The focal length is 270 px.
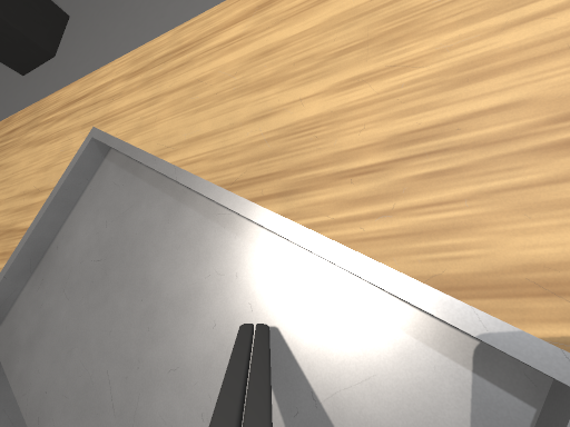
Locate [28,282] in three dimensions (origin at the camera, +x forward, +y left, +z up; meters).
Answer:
(0.212, 0.202, -0.055)

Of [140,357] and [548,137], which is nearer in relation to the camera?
[548,137]

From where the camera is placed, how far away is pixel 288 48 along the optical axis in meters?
0.180

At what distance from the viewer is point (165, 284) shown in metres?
0.156

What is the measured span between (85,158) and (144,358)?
16.3cm

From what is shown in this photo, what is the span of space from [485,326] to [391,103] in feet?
0.347

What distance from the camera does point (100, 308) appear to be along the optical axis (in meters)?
0.171

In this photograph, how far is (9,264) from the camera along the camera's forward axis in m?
0.204

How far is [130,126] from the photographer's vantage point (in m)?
0.229

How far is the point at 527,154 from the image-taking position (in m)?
0.106

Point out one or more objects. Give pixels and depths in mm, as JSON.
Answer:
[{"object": "tray", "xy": [178, 291], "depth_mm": 150}]

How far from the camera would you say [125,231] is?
184 mm

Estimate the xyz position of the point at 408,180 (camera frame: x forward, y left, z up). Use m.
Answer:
(0.121, -0.055, 0.015)

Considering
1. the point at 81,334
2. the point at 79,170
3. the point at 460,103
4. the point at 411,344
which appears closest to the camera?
the point at 411,344

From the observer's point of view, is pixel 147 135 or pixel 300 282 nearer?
pixel 300 282

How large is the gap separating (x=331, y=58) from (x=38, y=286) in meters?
0.266

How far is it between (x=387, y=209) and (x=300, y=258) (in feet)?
0.150

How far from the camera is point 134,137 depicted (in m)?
0.222
